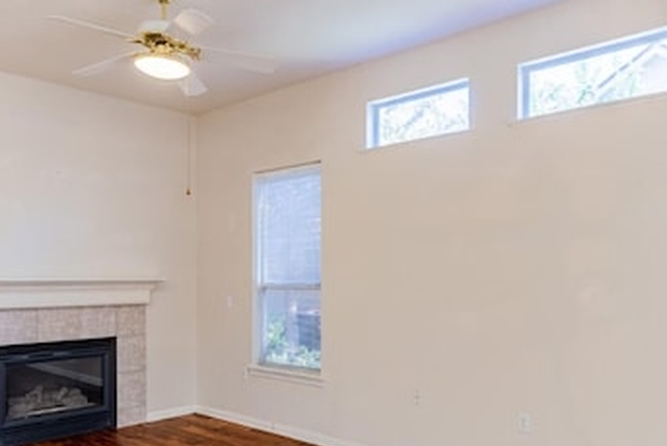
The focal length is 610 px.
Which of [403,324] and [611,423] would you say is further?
[403,324]

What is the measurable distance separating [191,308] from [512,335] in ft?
11.9

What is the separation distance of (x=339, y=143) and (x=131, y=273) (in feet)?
8.04

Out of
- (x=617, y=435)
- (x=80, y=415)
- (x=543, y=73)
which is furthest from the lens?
(x=80, y=415)

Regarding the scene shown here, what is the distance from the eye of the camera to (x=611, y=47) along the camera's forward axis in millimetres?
3685

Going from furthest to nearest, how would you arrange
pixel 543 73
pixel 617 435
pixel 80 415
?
pixel 80 415, pixel 543 73, pixel 617 435

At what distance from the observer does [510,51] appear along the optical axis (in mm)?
4073

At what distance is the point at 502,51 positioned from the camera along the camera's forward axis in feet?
13.5

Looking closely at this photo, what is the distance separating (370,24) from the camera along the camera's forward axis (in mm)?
4181

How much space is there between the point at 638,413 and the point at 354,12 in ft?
9.69

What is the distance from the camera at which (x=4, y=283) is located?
5017 millimetres

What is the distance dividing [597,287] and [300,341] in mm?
2735

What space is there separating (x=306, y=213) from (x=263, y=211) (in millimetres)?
587

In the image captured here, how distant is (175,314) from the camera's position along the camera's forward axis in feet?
20.4

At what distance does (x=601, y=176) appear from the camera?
3559 millimetres

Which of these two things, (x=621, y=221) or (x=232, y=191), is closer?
(x=621, y=221)

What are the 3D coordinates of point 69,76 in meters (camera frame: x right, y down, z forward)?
(-2.22, -1.20, 5.37)

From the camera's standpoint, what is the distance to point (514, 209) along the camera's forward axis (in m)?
3.94

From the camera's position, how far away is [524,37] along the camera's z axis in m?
4.01

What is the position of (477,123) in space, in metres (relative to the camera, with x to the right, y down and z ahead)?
(0.98, -0.66, 4.20)

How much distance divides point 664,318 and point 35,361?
4881 mm

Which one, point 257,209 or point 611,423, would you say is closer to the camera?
point 611,423

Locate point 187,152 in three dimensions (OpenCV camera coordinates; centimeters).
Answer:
(-150, -69, 643)
